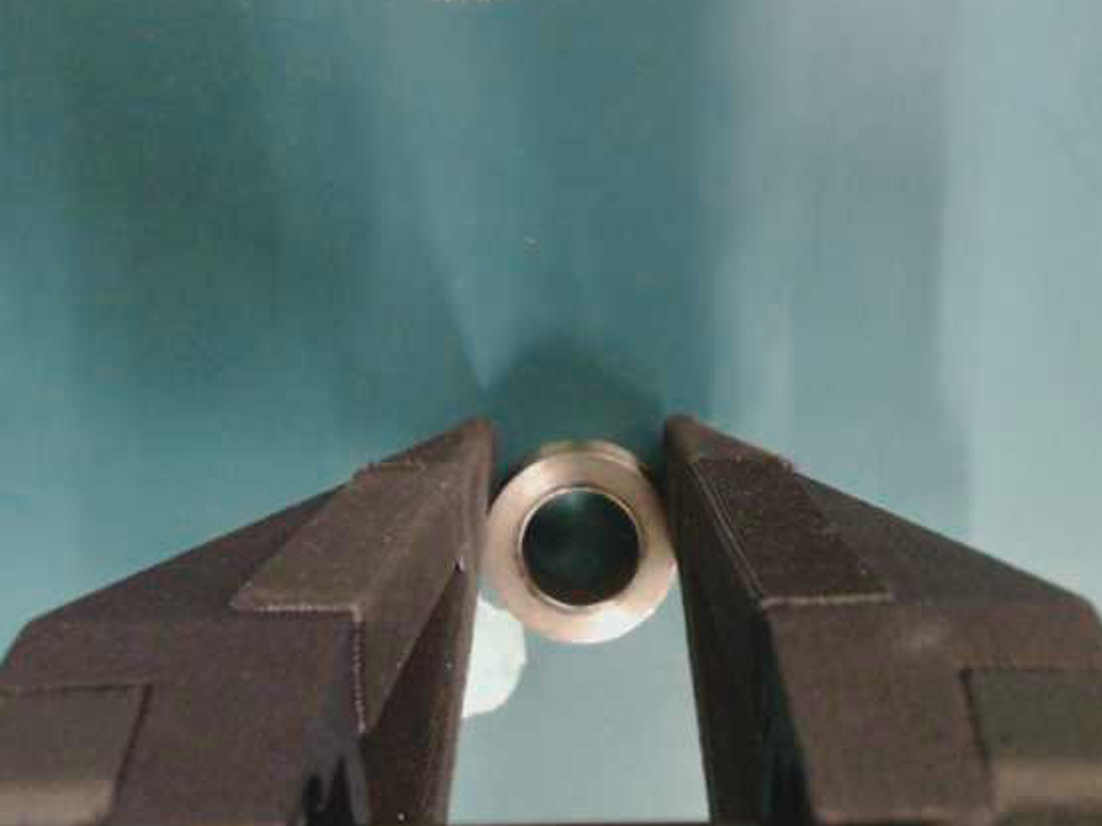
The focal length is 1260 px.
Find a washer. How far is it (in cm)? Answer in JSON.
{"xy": [606, 469], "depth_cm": 16.0}
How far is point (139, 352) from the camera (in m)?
0.152
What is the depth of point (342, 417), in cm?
15.4
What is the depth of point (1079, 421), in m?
0.158
